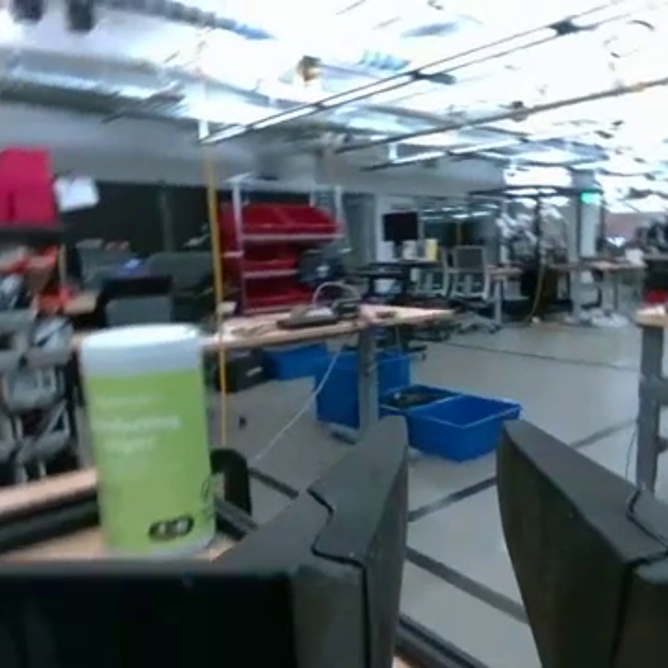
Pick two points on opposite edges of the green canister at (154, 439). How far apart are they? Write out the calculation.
Actual span ≈ 10.5 cm
Endpoints: (91, 444), (209, 436)
Span in the image = √((209 - 91)² + (444 - 436)²) = 118 px
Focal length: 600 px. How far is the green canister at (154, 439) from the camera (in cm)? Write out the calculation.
Distance = focal length · actual span / span in the image = 600 · 10.5 / 118 = 53.4 cm
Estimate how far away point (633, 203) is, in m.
5.208
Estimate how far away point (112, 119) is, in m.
4.328
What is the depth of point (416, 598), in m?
1.930
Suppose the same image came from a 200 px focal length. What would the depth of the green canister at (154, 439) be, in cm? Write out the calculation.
Distance = focal length · actual span / span in the image = 200 · 10.5 / 118 = 17.8 cm
